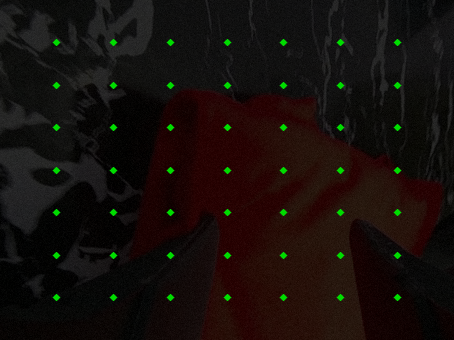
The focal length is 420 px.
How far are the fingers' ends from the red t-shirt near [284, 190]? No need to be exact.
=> 2 cm
